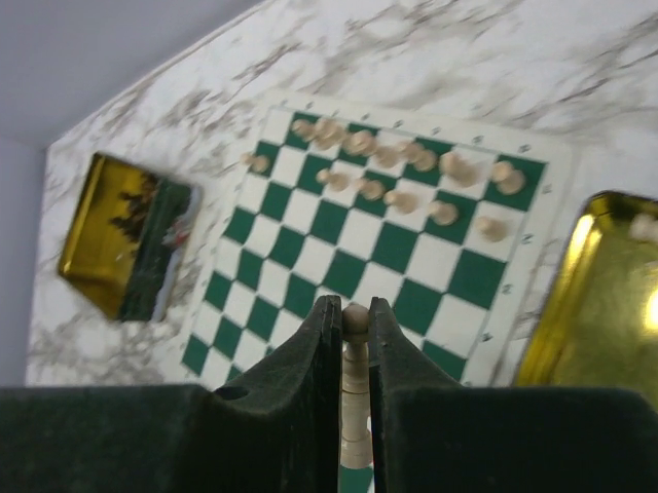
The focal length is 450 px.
How far is point <553, 87> from where the picture was taken? Answer in metres.
0.302 metres

Quick one: depth of point <14, 312>? Answer in metres.
0.789 metres

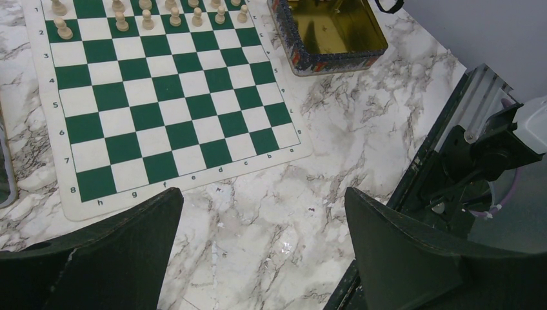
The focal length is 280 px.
How far is point <480, 249> from where the picture was taken? Answer in metres.
0.068 metres

Quick one: depth of point <167, 272>? Answer in metres.
0.327 metres

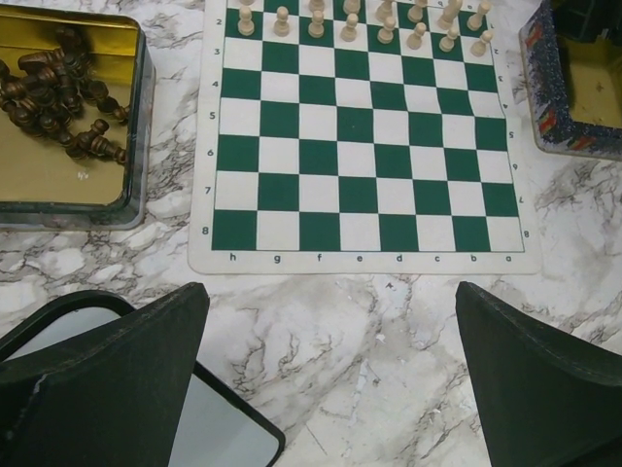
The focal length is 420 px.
How far is point <159, 162> from where the picture was taken? Answer in metres.
0.387 metres

Quick one: depth of point <95, 258>? Answer in metres.
0.356 metres

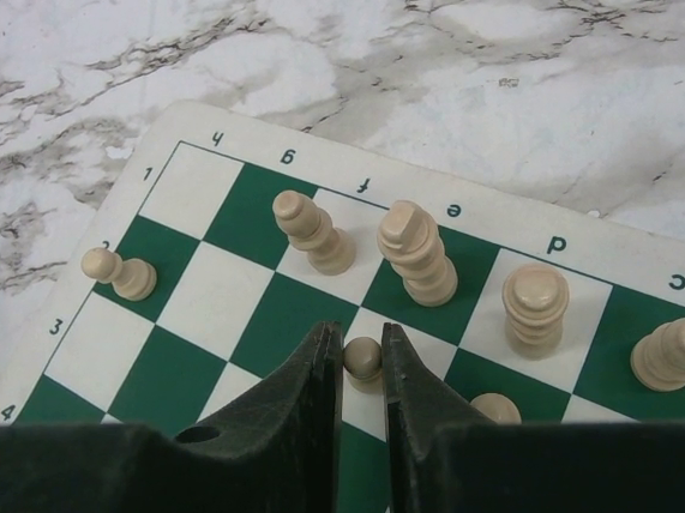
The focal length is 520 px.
How far is point <56, 279> from where the picture was taken? Answer in metres.
0.234 metres

Quick one: depth of point <349, 488>? Answer in metres.
0.162 metres

